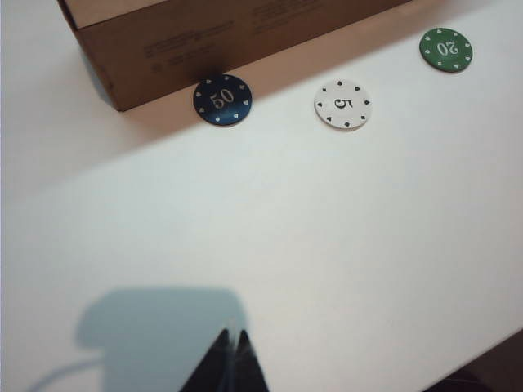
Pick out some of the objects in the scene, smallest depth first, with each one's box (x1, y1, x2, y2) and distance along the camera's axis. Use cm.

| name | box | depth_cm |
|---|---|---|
| brown cardboard box | [58, 0, 409, 110] | 20.2 |
| dark blue poker chip | [193, 74, 252, 126] | 24.2 |
| white poker chip | [314, 79, 372, 129] | 24.9 |
| green poker chip | [420, 28, 473, 73] | 27.1 |

